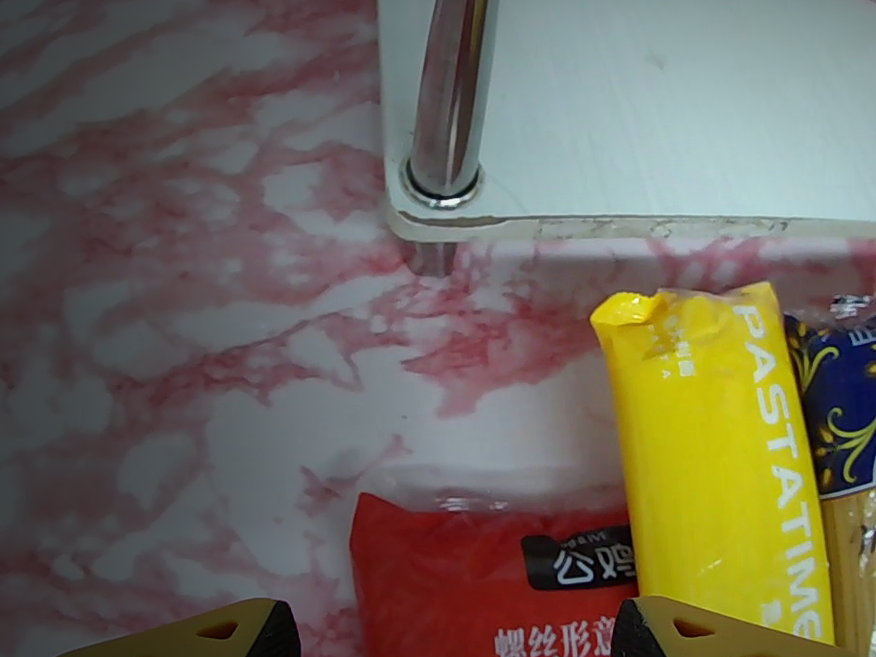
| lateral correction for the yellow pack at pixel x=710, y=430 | right |
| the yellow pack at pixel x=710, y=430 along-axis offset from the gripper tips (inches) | 3.7 |
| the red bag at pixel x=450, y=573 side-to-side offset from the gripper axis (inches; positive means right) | +0.3 |
